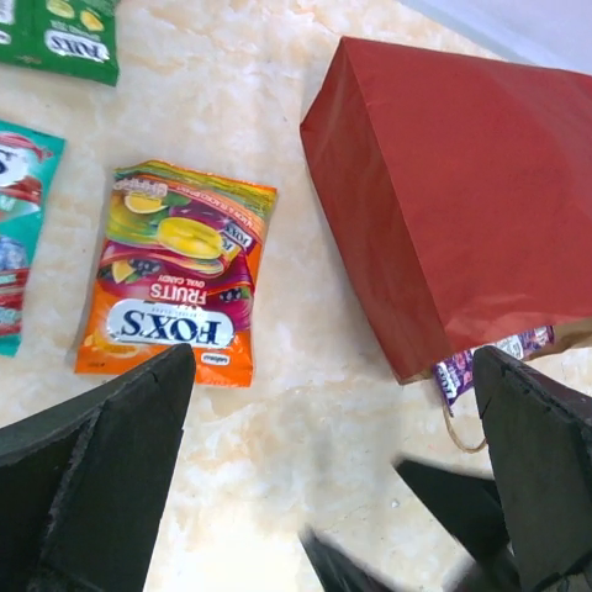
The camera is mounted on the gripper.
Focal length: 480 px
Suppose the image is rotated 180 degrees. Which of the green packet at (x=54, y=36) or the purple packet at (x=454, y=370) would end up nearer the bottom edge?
The green packet
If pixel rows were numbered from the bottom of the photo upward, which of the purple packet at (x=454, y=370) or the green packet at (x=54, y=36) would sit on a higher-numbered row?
The green packet
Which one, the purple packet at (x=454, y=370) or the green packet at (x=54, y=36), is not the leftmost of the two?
The purple packet
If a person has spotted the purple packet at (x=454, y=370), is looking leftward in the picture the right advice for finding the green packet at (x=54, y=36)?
Yes
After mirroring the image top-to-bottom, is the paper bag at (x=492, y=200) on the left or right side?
Right
